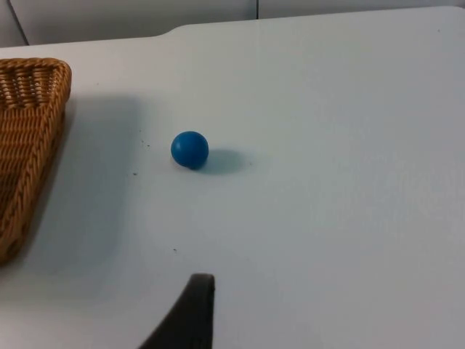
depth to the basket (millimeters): 554
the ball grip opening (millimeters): 43
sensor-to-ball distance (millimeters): 493
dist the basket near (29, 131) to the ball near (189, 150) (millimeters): 215
